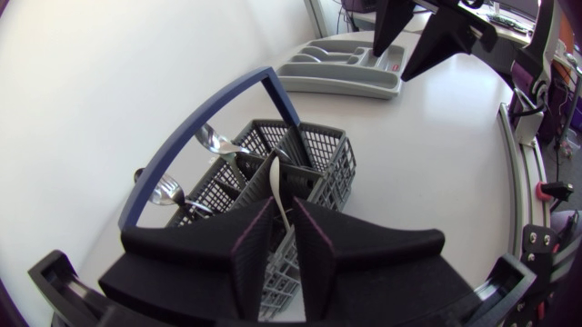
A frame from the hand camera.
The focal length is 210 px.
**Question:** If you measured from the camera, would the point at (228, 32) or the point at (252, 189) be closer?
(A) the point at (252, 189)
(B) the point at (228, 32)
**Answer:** (A) the point at (252, 189)

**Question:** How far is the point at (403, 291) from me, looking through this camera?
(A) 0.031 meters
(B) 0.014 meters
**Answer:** (A) 0.031 meters

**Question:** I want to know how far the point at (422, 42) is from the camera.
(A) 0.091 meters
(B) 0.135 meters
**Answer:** (B) 0.135 meters

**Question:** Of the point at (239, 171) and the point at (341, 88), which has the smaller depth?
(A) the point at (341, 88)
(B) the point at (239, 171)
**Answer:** (B) the point at (239, 171)

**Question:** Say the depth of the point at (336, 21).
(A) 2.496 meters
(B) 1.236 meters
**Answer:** (B) 1.236 meters

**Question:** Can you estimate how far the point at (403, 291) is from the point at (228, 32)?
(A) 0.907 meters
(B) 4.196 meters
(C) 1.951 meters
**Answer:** (A) 0.907 meters

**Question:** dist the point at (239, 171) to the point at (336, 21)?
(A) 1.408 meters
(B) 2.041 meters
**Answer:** (A) 1.408 meters

